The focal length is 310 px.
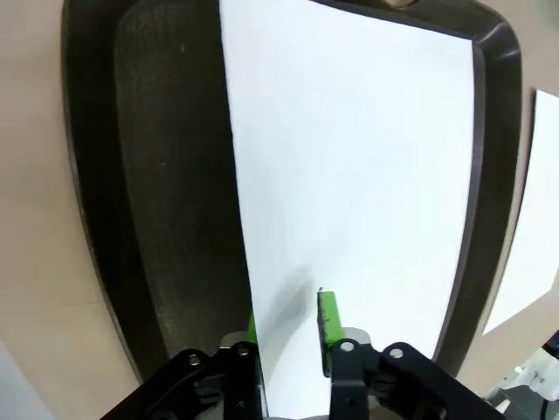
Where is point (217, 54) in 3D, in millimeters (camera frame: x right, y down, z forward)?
(-33, -83, 135)

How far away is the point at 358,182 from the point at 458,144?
0.093m

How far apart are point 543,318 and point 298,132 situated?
61.8 centimetres

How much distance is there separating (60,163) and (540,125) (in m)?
0.404

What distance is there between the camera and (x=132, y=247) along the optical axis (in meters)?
0.152

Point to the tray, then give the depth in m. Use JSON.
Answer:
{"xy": [158, 175], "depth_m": 0.146}

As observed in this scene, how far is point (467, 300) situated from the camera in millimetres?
261

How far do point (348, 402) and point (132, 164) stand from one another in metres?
0.136

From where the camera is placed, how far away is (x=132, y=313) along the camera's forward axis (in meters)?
0.160

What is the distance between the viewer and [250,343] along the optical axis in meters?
0.110

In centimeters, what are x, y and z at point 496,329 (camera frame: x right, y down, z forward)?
(29.3, 14.3, 35.0)

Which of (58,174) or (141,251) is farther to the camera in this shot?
(141,251)

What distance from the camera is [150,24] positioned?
118mm

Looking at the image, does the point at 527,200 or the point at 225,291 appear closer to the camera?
the point at 225,291

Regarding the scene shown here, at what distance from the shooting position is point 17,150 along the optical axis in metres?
0.115

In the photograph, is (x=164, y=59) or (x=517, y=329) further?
(x=517, y=329)

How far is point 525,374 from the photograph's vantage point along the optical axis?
0.664 metres

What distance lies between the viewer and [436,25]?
164 mm
